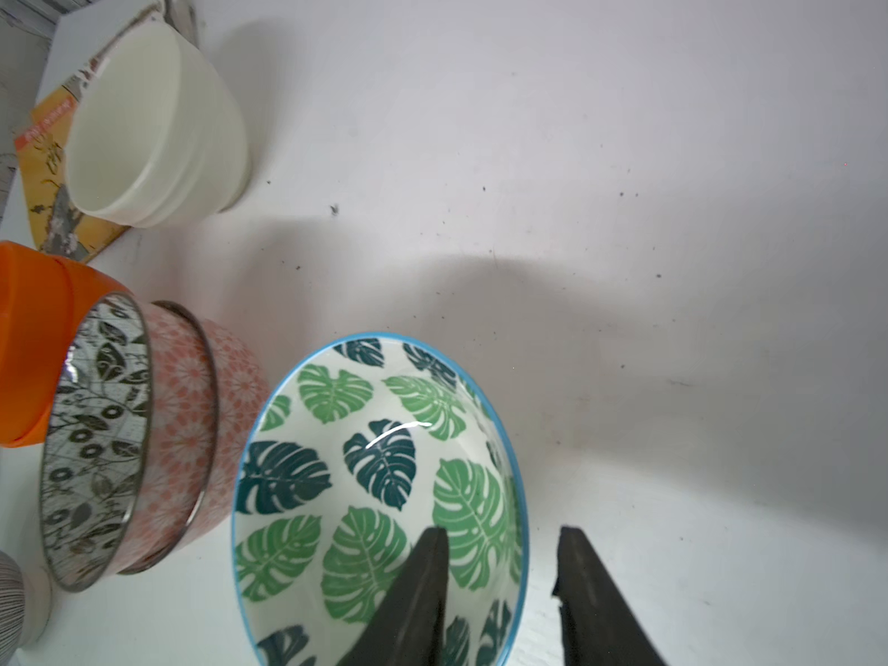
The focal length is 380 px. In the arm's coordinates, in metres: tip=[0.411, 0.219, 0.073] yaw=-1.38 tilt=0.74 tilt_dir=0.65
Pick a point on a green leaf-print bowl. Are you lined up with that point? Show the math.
Green leaf-print bowl: pixel (373, 465)
Where the gripper would land if lowered vertically: (513, 534)
Gap right in the picture ≈ -0.081 m
Gap up in the picture ≈ 0.008 m
Picture right, in the arm's axes = (cos(yaw), sin(yaw)) = (cos(-1.38), sin(-1.38)) = (0.190, -0.982)
Picture up, in the arm's axes = (-sin(yaw), cos(yaw)) = (0.982, 0.190)
Move = gap right * picture right + gap up * picture up = -0.081 * (0.190, -0.982) + 0.008 * (0.982, 0.190) = (-0.008, 0.081) m
Goal = tip + move = (0.411, 0.219) + (-0.008, 0.081) = (0.403, 0.300) m
Distance to move = sqrt((-0.008)^2 + 0.081^2) = 0.081 m
Lined up (within 0.02 m)? 0.081 >= 0.02, so no
